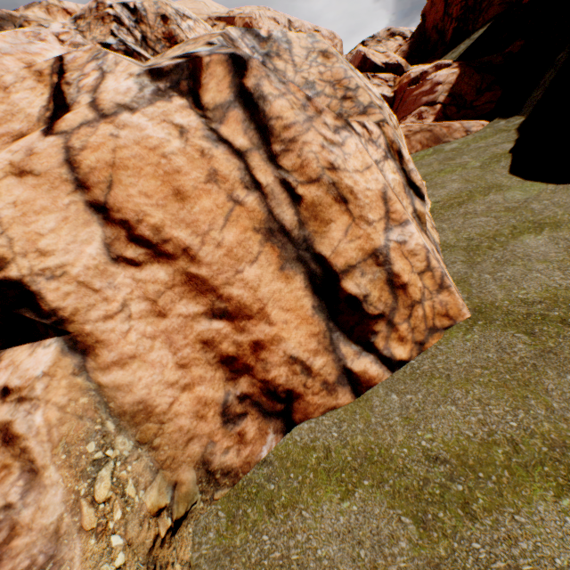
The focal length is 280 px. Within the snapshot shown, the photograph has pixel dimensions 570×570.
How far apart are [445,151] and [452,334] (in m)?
12.9

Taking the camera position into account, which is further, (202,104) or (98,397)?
(202,104)

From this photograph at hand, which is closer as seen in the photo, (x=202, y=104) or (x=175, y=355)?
(x=175, y=355)

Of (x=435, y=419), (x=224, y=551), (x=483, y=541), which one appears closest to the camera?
(x=483, y=541)

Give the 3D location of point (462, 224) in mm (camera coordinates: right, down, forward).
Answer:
(5981, -2024, 9594)

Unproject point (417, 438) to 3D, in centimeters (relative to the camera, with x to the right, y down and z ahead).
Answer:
(235, 272, 505)

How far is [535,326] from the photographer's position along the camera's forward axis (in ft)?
19.6

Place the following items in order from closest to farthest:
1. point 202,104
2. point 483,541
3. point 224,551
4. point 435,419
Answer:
1. point 483,541
2. point 224,551
3. point 435,419
4. point 202,104

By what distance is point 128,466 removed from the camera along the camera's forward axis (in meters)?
4.30

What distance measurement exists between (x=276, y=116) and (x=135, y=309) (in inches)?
183

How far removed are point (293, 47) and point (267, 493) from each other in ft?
36.3

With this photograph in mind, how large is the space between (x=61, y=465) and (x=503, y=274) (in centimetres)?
953

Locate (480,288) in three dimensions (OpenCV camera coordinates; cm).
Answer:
(496, 8, 723)

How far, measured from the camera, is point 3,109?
5344 mm

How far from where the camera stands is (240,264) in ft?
17.7

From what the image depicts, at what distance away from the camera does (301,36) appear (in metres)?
8.48

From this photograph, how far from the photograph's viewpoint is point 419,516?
4.26m

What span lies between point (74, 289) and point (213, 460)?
3719mm

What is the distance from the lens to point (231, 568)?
14.2 feet

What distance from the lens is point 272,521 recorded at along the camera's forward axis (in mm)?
4625

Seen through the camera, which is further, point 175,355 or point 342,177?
point 342,177

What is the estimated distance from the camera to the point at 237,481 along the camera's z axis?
524cm

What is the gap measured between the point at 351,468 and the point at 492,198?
1038cm
